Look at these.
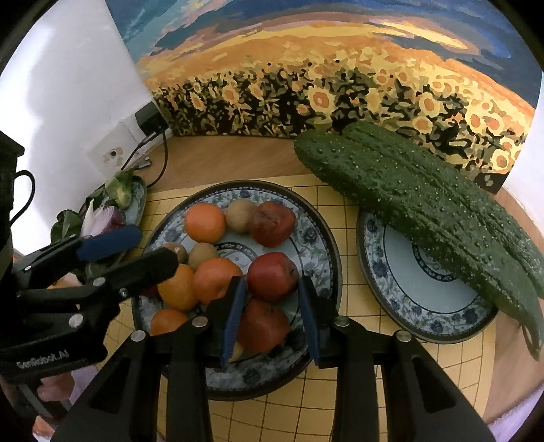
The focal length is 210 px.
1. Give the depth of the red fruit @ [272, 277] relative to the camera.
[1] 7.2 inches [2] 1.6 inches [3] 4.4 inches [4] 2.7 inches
[3] 4.4 inches
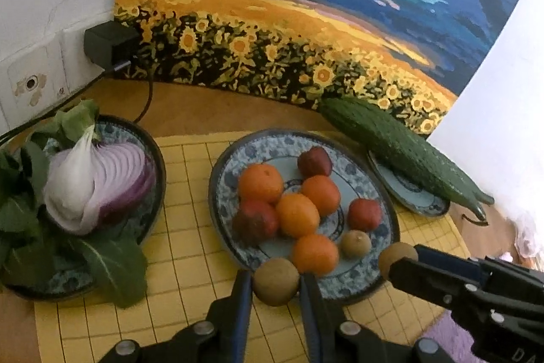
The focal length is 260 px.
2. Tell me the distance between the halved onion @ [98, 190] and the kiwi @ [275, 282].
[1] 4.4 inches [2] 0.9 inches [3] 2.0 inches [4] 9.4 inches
[1] 4.4 inches
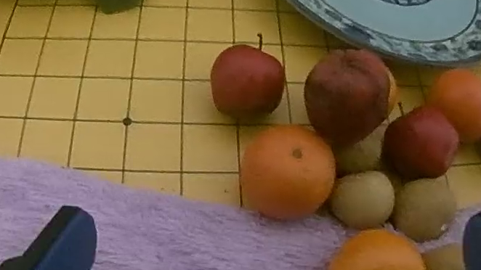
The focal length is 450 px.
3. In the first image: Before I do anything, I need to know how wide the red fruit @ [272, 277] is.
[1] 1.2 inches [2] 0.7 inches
[1] 1.2 inches
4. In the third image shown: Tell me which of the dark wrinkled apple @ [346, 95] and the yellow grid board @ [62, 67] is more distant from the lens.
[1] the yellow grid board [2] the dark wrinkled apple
[1] the yellow grid board
